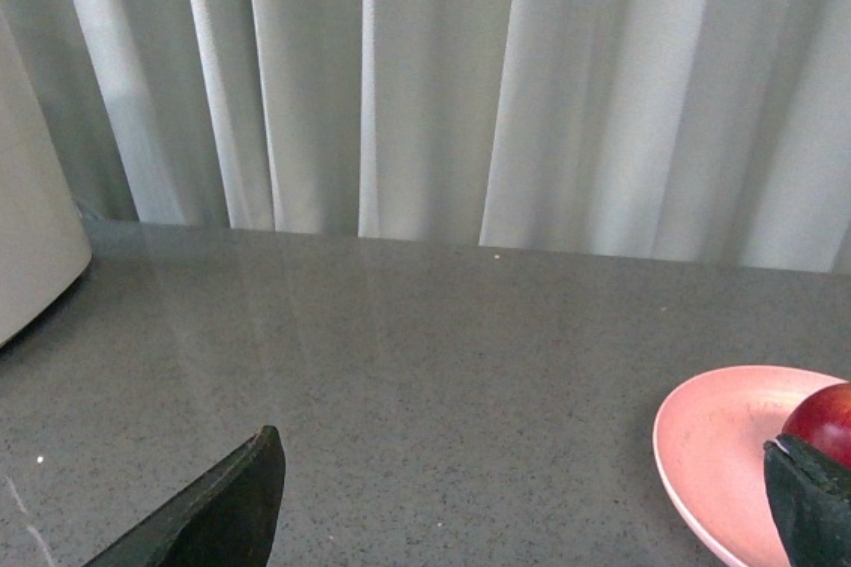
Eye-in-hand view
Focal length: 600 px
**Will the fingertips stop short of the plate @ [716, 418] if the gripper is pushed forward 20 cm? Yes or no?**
Yes.

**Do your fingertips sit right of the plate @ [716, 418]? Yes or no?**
No.

